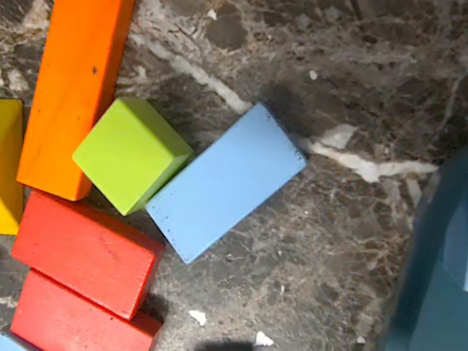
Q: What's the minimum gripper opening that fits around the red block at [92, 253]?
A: 3.3 cm
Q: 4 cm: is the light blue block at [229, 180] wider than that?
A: no
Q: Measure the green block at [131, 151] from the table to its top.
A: 2.9 cm
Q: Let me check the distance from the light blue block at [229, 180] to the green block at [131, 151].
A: 3.9 cm
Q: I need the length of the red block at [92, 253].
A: 5.9 cm
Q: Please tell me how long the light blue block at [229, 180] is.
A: 5.9 cm
